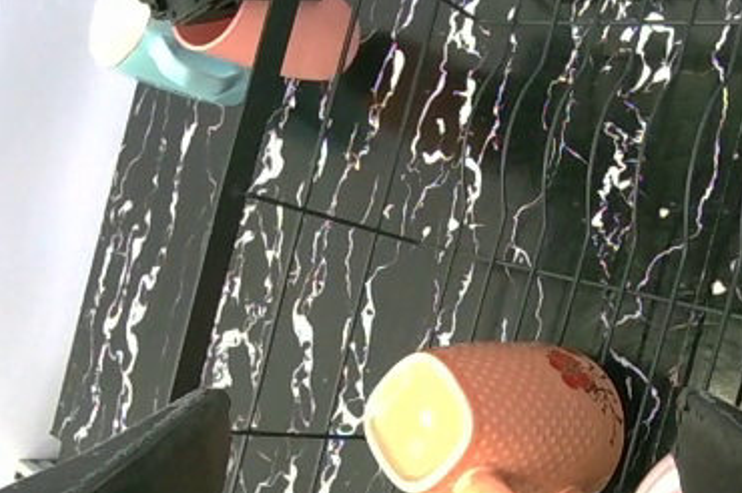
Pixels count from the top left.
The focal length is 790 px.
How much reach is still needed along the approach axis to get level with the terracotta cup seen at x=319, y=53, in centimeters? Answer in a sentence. Along the tool axis, the terracotta cup seen at x=319, y=53 sits beyond the tool tip by 38 cm.
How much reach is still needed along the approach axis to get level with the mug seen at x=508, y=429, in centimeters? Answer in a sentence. Along the tool axis, the mug seen at x=508, y=429 sits beyond the tool tip by 8 cm.
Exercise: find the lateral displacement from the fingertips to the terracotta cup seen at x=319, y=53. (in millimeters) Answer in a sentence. Measured left/right from the fingertips, the terracotta cup seen at x=319, y=53 sits 86 mm to the left.
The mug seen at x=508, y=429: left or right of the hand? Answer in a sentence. Aligning the TCP with the mug seen at x=508, y=429 requires a shift to the right.
